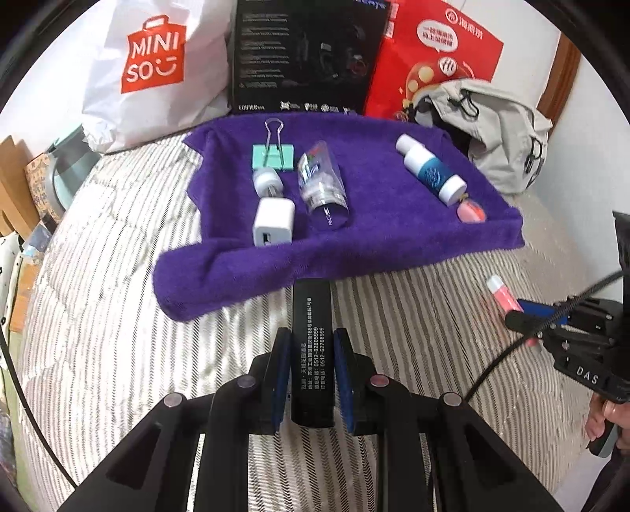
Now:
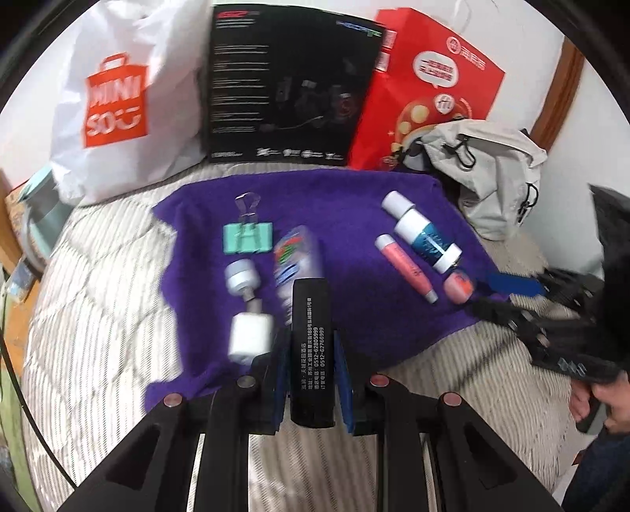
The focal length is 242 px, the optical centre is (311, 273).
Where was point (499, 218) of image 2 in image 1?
[507, 168]
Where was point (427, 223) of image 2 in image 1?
[432, 157]
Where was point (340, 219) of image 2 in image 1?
[356, 154]
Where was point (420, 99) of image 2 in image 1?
[425, 61]
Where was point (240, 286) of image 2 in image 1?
[266, 183]
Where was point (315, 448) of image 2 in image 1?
hidden
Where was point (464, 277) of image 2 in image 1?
[476, 205]
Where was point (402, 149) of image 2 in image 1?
[412, 105]
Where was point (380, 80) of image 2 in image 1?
[388, 44]
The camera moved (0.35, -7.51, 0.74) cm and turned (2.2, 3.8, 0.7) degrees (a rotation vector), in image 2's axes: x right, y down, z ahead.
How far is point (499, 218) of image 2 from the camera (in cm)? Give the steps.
Same point in image 1: (507, 168)
Lens distortion: too large to triangulate
Estimated depth: about 27.9 cm
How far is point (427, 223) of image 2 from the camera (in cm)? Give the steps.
Same point in image 1: (432, 157)
Lens distortion: too large to triangulate
Estimated depth: about 24.0 cm
